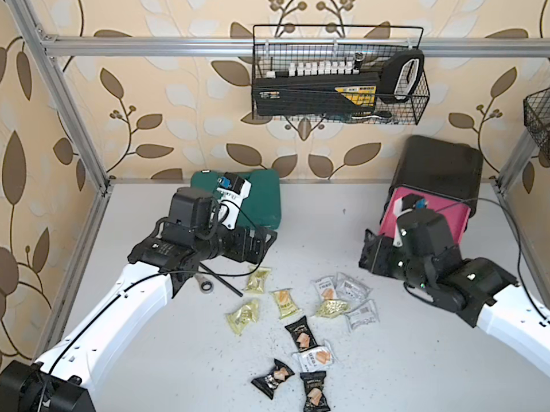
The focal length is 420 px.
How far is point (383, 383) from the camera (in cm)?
87.0
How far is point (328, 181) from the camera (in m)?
1.263
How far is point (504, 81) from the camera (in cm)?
100.9
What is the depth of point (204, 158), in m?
1.208
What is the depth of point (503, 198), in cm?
125.6
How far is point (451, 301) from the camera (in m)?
0.545
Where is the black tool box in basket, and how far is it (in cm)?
(304, 89), 83.4 cm
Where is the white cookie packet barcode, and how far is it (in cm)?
(367, 313), 95.0 cm
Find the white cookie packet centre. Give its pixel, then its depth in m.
(316, 358), 0.882 m
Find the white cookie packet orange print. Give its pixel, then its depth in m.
(326, 286), 0.993 m
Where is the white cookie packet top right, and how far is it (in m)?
(348, 289), 0.982 m
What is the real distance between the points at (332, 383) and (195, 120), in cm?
72.3
